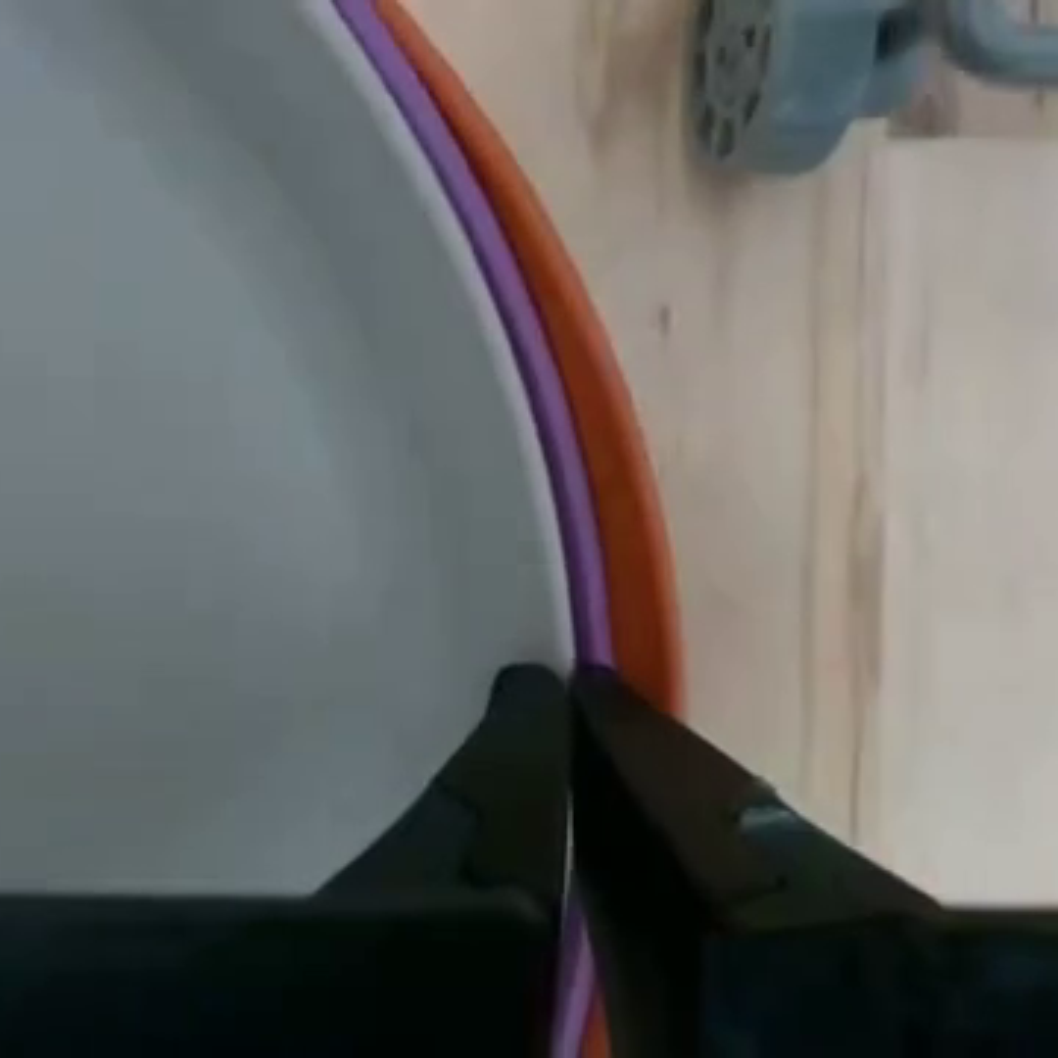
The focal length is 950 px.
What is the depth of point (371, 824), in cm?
11.8
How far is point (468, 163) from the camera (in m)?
0.105
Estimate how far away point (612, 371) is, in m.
0.111
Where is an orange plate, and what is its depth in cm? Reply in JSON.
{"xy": [636, 556], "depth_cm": 11.3}
